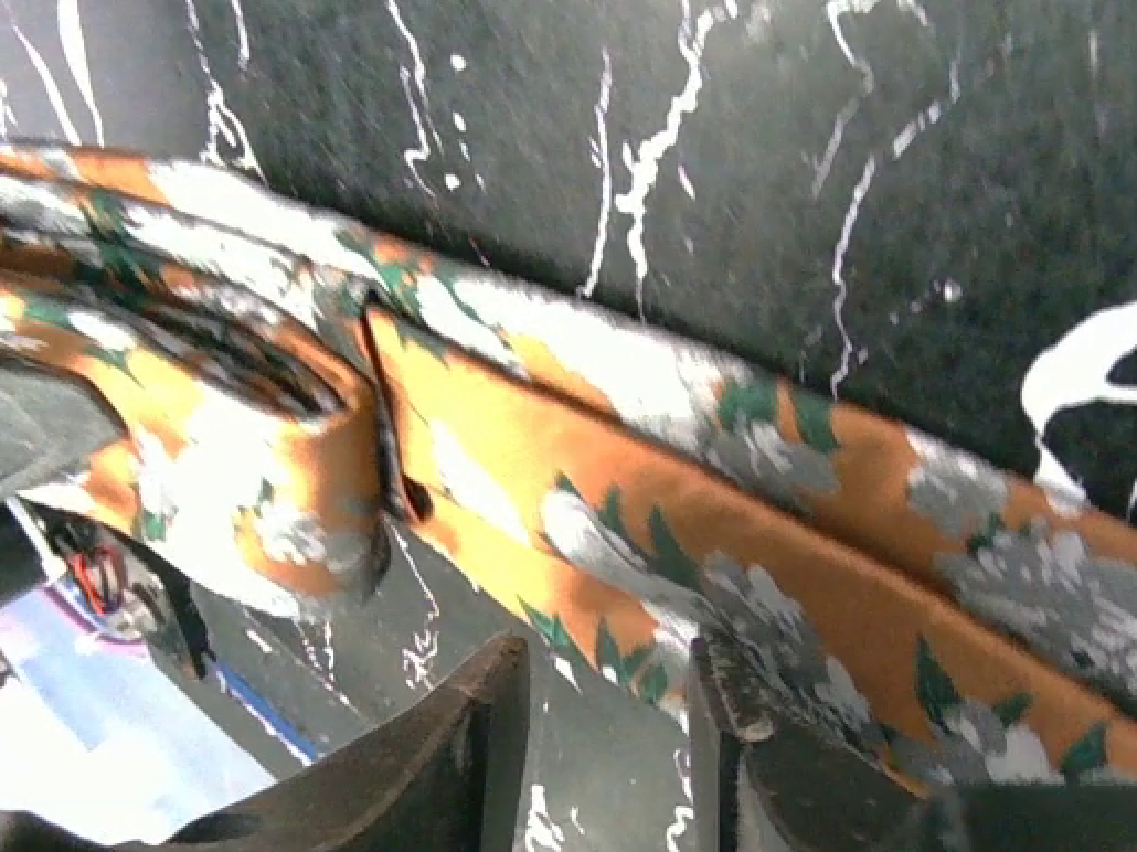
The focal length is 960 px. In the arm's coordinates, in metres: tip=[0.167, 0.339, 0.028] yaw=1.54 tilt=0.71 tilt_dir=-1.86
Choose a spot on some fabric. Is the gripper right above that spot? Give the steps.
Fabric: at (349, 385)
Spot straight below the gripper: (627, 630)
Error right in the picture ≈ -0.051 m
Error up in the picture ≈ 0.029 m
Picture right, in the arm's axes = (cos(yaw), sin(yaw)) = (cos(1.54), sin(1.54)) = (0.031, 1.000)
Picture up, in the arm's axes = (-sin(yaw), cos(yaw)) = (-1.000, 0.031)
Move = error right × picture right + error up × picture up = -0.051 × (0.031, 1.000) + 0.029 × (-1.000, 0.031) = (-0.031, -0.050) m
Target = tip + move = (0.167, 0.339) + (-0.031, -0.050) = (0.136, 0.289) m
Distance to move = √((-0.031)² + (-0.050)²) = 0.059 m
Lined up (within 0.02 m)? 0.059 ≥ 0.02, so no
